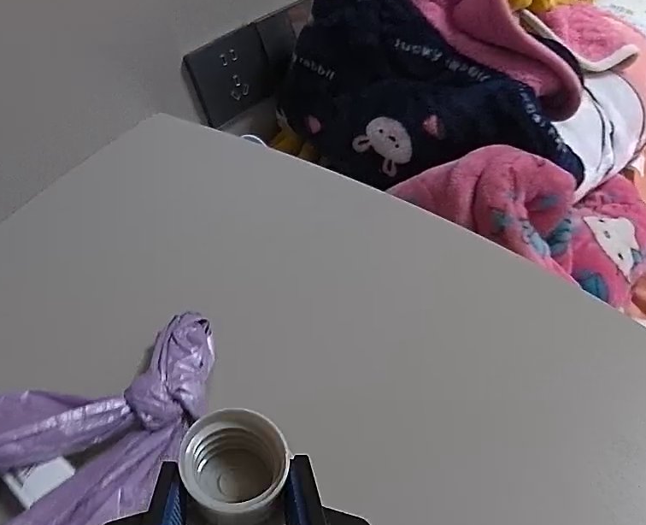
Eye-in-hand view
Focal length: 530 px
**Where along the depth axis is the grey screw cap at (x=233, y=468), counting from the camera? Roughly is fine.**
about 11 cm

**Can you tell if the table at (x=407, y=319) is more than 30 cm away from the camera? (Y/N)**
N

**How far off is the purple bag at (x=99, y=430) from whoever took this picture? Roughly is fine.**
about 19 cm

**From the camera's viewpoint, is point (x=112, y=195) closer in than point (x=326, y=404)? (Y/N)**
N

